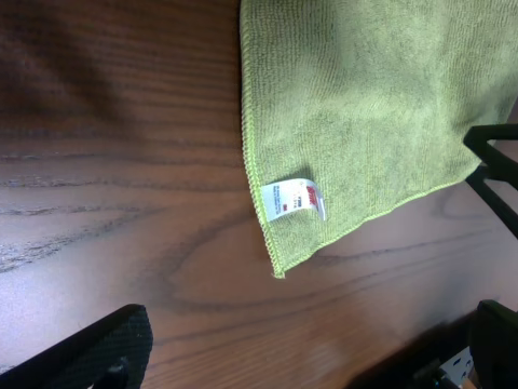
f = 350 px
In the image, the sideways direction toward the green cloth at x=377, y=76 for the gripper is right.
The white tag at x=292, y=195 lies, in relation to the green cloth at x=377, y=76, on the left side of it in the image.
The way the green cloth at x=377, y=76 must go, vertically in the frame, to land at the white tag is down.
